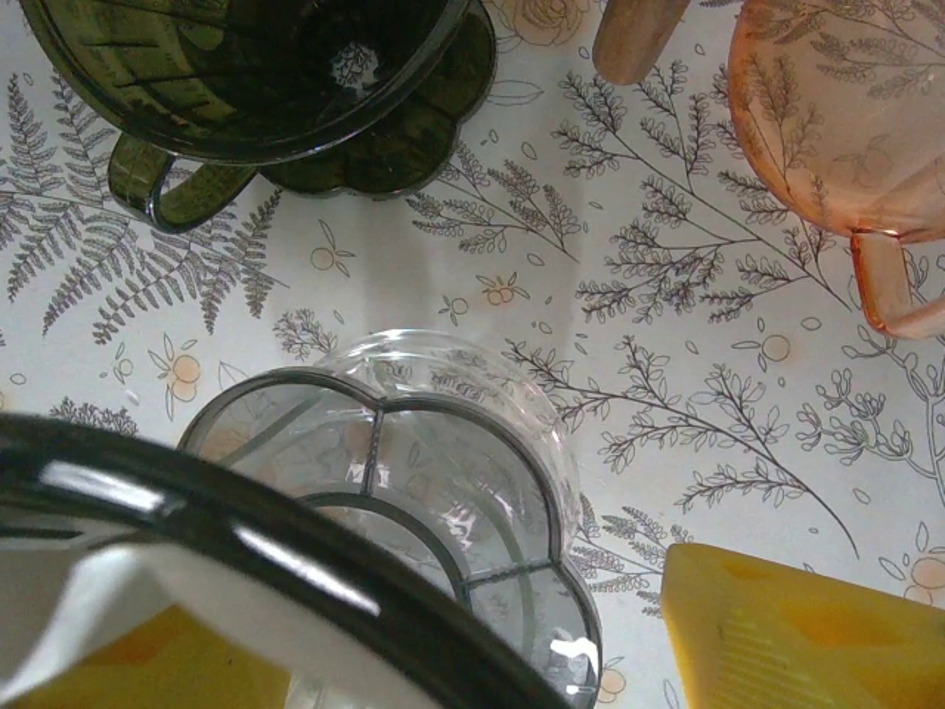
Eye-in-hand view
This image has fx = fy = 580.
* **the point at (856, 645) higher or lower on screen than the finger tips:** lower
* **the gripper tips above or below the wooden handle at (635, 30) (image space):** below
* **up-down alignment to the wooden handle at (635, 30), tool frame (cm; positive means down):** -8.5
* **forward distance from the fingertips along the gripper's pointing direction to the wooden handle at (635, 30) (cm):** 10.1
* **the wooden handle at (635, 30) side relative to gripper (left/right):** right
